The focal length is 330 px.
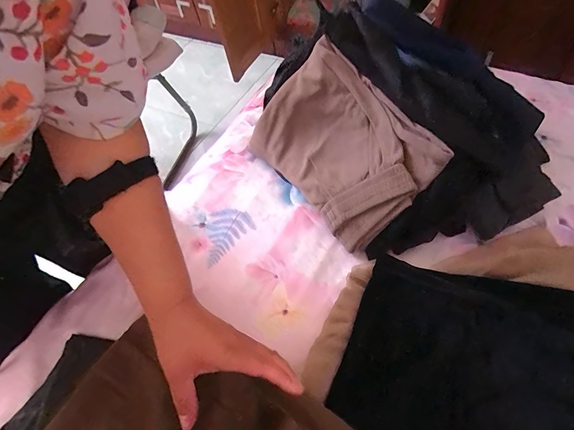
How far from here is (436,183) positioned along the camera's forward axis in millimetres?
465

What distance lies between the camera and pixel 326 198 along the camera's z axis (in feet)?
1.76

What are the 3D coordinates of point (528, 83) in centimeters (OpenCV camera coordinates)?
(57.9, -31.6, 74.0)

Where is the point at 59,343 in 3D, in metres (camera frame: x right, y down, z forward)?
(-0.312, 0.178, 0.489)

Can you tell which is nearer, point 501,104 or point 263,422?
point 263,422

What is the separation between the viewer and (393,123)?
0.49m

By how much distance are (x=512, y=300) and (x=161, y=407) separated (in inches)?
18.41

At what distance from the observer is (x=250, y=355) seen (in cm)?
34.0

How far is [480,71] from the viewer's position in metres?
0.43

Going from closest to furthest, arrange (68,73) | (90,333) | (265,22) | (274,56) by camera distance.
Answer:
(68,73)
(90,333)
(265,22)
(274,56)

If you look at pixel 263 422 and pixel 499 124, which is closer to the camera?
pixel 263 422

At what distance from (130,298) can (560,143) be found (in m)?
0.85

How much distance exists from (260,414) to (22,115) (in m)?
0.36

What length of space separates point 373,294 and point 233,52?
1419 millimetres

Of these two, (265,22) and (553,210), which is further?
(265,22)

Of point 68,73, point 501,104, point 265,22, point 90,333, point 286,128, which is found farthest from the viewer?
point 265,22

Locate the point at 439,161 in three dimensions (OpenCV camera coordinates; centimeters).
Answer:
(21.8, -7.7, 45.2)

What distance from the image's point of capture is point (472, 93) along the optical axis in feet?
1.45

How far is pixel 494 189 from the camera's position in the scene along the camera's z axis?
18.69 inches

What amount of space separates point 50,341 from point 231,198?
1.092 feet

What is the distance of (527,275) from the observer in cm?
45.4

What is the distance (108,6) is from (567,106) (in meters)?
0.87

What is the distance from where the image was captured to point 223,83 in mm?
2035
